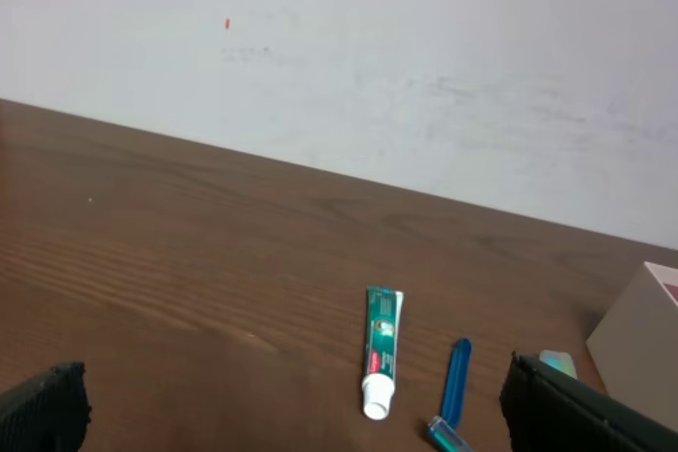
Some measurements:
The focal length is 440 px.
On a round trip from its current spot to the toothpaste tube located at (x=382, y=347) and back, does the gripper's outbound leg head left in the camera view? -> No.
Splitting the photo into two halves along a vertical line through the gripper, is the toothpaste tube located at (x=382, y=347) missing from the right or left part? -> Left.
